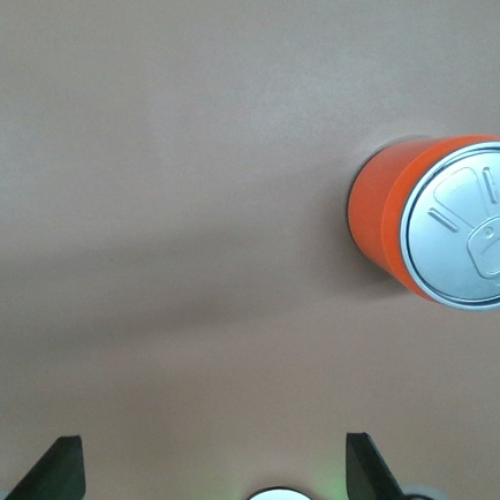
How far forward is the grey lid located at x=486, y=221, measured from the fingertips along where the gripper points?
269 millimeters.

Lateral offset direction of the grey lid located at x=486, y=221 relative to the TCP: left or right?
I'm going with right.

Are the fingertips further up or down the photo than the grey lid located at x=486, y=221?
In the photo, the fingertips appear further down.

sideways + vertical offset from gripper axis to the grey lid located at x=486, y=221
Move 245 millimeters right and 83 millimeters up.

